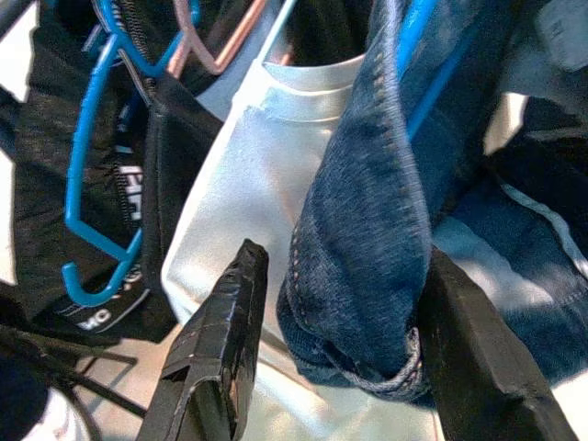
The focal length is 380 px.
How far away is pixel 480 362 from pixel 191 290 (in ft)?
0.39

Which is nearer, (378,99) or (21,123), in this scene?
(378,99)

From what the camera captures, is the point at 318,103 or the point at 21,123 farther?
the point at 21,123

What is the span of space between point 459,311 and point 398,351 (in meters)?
0.01

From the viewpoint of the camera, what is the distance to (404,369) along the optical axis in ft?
0.25

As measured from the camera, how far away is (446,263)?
7.6 cm

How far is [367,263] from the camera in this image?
0.07m

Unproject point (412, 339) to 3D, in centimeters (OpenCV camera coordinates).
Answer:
(2.4, 2.6, 7.7)

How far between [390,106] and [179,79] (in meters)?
0.21

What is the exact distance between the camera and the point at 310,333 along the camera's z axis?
0.09m

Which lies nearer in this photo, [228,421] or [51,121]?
[228,421]

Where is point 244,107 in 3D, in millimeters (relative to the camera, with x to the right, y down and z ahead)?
(-21, -44, 149)

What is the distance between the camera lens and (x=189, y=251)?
0.15m

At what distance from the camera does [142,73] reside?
24.1 centimetres

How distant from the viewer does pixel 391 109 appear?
0.224 feet

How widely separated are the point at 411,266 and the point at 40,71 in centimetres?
27.4

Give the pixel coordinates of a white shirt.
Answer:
(249, 203)

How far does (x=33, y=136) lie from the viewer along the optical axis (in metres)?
0.25
